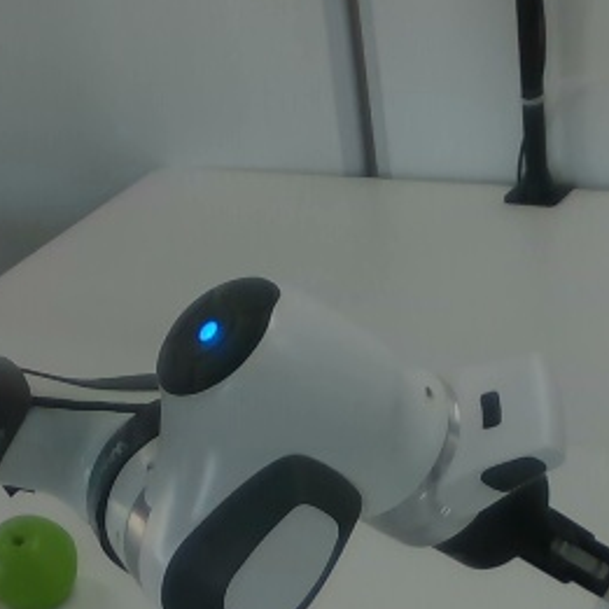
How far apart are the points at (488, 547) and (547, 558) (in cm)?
4.1
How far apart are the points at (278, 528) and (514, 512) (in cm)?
16.1
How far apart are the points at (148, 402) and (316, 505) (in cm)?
13.2
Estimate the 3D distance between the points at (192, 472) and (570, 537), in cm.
24.0
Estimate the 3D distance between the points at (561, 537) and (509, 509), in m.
0.048
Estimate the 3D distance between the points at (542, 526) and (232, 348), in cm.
23.0
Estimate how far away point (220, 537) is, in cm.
67.0
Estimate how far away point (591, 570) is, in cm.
79.5
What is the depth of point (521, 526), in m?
0.777
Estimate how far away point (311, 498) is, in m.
0.676
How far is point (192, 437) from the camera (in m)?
0.664
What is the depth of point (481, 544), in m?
0.775
